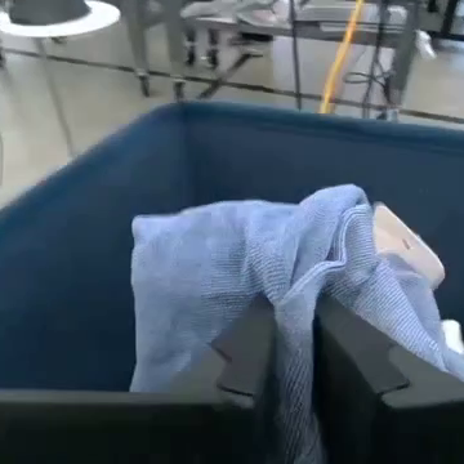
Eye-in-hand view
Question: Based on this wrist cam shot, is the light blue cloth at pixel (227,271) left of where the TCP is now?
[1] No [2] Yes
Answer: 2

